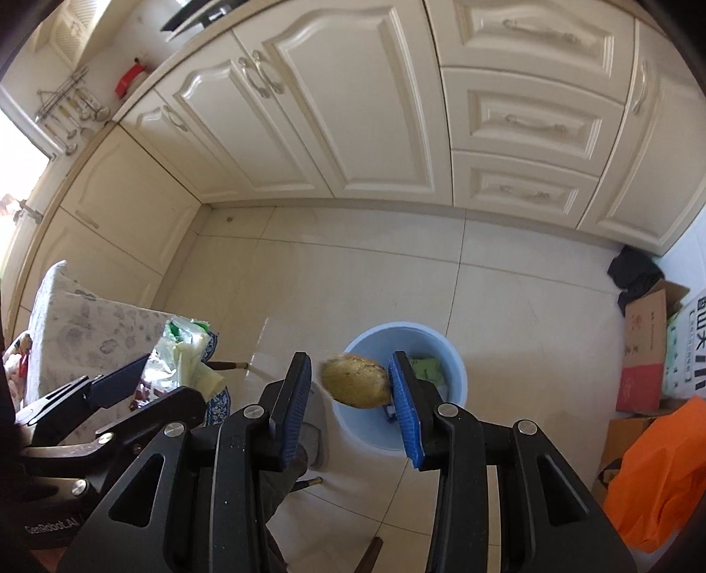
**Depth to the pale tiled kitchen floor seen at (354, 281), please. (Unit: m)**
around 0.865 m

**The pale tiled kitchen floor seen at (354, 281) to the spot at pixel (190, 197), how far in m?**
around 0.980 m

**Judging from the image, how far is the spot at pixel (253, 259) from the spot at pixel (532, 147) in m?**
around 1.016 m

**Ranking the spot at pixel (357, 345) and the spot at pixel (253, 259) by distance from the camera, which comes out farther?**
the spot at pixel (253, 259)

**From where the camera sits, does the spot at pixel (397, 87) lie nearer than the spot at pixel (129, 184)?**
yes

